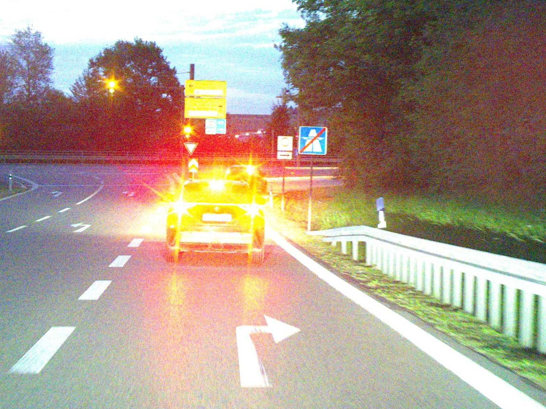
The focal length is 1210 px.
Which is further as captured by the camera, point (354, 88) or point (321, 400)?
point (354, 88)

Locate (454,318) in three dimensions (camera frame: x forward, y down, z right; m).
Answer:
(14.21, 1.34, 2.13)

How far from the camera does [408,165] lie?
36.7 m

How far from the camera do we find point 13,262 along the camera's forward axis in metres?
22.5

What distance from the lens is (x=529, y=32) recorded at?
18.5 meters

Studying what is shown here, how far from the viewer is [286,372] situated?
9872 millimetres

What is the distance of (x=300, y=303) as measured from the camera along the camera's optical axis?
15.9 metres

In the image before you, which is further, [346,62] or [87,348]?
[346,62]

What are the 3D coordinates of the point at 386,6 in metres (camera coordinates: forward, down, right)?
(36.27, -5.92, 3.42)

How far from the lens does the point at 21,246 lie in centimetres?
2710

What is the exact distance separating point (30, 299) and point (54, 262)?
706 cm

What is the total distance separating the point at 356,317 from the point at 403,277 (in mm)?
6975

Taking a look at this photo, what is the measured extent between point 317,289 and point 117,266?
4.98 m

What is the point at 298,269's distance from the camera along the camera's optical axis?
72.2ft

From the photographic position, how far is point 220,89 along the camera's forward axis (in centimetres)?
7400

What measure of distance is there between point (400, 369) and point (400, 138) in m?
29.0

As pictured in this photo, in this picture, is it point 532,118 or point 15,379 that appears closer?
point 15,379

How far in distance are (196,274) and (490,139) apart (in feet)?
30.5

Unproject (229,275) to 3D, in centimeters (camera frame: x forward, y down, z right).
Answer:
(2035, 118, -74)

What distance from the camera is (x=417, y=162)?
37.4 metres

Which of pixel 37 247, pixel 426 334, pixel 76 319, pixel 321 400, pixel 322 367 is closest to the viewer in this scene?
pixel 321 400

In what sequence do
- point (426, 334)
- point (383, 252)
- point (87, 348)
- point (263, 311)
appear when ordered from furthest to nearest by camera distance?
point (383, 252) → point (263, 311) → point (426, 334) → point (87, 348)

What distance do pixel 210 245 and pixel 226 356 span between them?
417 inches
